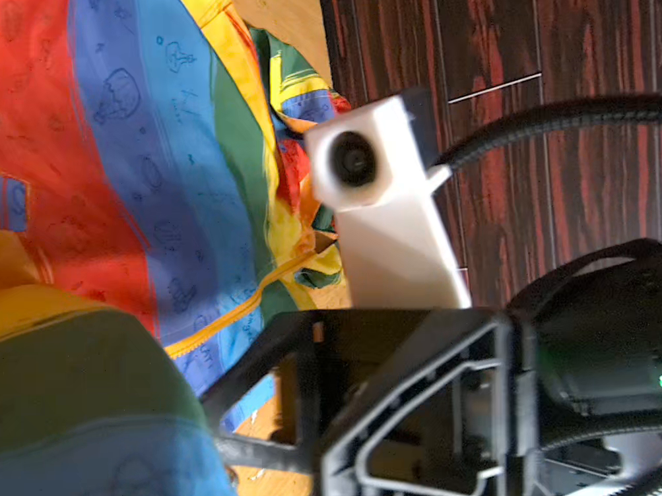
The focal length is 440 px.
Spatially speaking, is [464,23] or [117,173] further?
[464,23]

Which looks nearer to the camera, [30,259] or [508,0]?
[30,259]

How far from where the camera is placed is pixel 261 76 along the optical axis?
428 mm

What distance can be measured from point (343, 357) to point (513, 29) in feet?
2.001

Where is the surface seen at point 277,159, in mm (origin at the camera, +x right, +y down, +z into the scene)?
(-48, -67, 384)

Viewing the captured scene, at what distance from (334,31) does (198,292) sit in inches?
23.14

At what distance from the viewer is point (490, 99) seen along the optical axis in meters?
0.687

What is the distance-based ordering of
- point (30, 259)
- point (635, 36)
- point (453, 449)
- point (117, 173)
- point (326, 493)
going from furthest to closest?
point (635, 36), point (117, 173), point (30, 259), point (453, 449), point (326, 493)

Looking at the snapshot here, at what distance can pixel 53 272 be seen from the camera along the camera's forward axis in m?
0.183

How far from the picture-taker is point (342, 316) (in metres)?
0.186

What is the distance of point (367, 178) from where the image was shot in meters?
0.176

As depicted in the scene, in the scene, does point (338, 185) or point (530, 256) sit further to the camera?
point (530, 256)

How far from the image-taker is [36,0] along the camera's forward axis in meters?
0.181

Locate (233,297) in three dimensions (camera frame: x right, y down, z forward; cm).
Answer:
(-6.7, 3.3, 29.6)

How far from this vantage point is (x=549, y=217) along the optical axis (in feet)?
2.241

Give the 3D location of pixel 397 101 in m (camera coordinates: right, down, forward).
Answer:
(0.021, -0.045, 0.166)

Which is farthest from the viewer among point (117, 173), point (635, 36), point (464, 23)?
point (464, 23)

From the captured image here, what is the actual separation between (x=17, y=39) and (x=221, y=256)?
14.8 cm

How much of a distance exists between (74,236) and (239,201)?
13.8 centimetres

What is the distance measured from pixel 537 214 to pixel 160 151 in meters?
0.570

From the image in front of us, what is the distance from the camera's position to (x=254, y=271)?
329mm

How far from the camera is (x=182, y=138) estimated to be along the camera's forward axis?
27.9 cm
